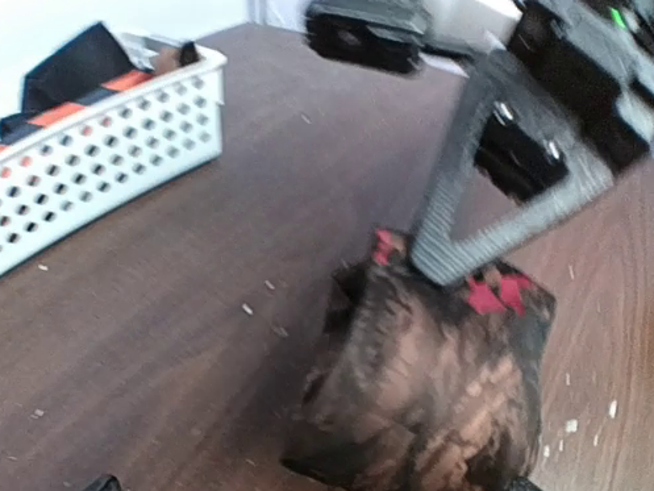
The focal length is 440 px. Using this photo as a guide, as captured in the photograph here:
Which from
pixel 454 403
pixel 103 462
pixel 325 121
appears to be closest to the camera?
pixel 454 403

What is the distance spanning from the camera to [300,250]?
28.2cm

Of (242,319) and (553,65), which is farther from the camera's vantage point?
(242,319)

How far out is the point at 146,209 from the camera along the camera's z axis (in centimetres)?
30.7

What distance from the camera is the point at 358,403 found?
10.6 centimetres

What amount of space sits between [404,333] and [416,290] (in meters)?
0.022

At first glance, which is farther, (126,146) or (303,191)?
(303,191)

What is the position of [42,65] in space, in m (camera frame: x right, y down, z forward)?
(-0.277, -0.185, 0.353)

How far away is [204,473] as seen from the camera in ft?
0.571

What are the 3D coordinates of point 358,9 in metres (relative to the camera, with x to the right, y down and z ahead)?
(0.013, -0.095, 0.162)

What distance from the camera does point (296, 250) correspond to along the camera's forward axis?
282 millimetres

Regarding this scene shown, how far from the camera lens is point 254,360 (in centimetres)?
22.1

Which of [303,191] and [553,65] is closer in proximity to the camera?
[553,65]

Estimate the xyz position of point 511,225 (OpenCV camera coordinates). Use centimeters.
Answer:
(6.1, -0.7, 13.9)

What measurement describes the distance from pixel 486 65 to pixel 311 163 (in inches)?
8.88

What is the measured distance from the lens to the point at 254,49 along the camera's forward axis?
58.0 cm

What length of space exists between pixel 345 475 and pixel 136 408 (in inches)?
5.17

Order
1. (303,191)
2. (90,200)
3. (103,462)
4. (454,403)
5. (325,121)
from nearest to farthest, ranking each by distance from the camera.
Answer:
(454,403)
(103,462)
(90,200)
(303,191)
(325,121)

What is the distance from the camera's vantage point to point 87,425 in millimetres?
184

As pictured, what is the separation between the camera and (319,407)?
109 millimetres

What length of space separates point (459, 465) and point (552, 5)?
0.143 meters

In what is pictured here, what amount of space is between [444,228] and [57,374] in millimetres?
209

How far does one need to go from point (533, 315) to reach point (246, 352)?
14.7 cm
